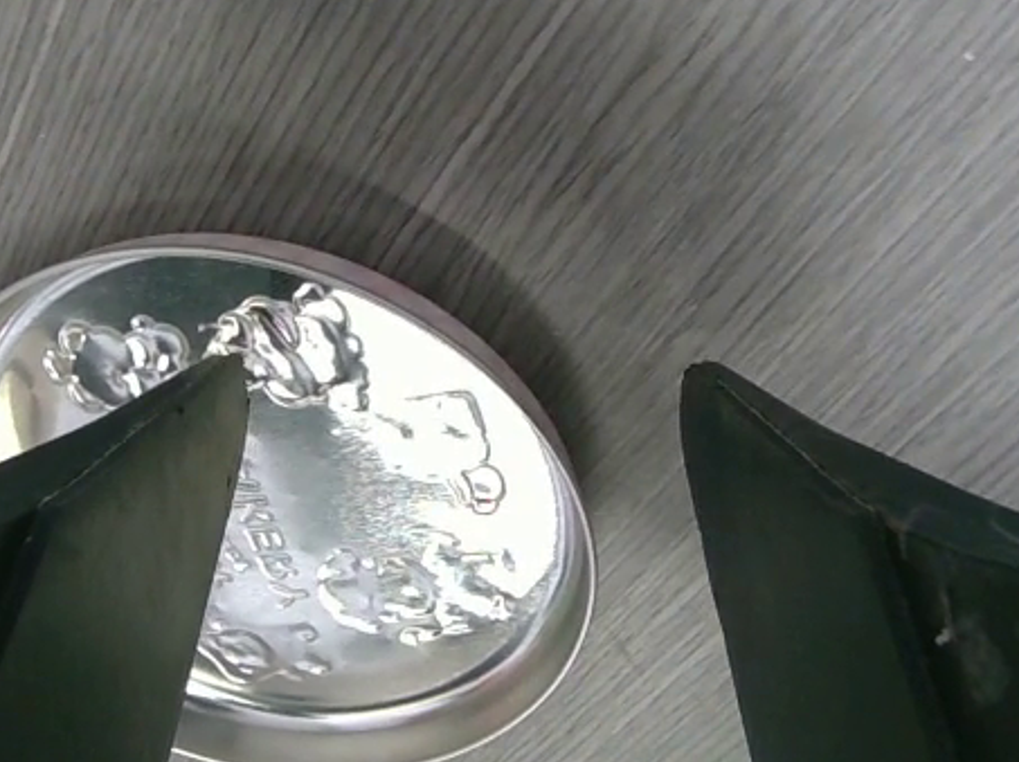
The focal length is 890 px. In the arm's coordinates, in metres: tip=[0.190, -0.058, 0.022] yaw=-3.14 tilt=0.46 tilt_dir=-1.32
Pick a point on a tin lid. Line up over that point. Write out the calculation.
Tin lid: at (399, 610)
Spot straight below the gripper: (466, 358)
Gap right in the picture ≈ -0.017 m
Gap up in the picture ≈ -0.073 m
Picture right, in the arm's axes = (cos(yaw), sin(yaw)) = (cos(-3.14), sin(-3.14)) = (-1.000, -0.002)
Picture up, in the arm's axes = (-sin(yaw), cos(yaw)) = (0.002, -1.000)
Move = gap right × picture right + gap up × picture up = -0.017 × (-1.000, -0.002) + (-0.073) × (0.002, -1.000) = (0.017, 0.073) m
New position = tip + move = (0.190, -0.058) + (0.017, 0.073) = (0.207, 0.015) m
Distance to move = √(0.017² + 0.073²) = 0.075 m
Lined up before moving (within 0.02 m)? 0.075 ≥ 0.02, so no
